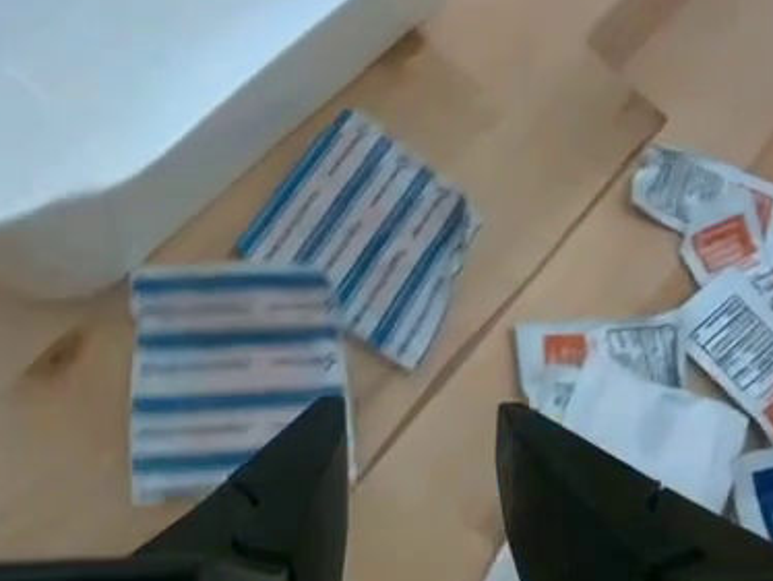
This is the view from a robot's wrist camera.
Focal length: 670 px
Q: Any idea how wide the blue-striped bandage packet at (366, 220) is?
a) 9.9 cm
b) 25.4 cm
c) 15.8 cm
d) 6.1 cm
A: d)
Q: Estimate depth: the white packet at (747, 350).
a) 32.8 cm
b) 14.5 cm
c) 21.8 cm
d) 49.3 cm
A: c)
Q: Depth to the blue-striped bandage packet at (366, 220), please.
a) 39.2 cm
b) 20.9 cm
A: b)
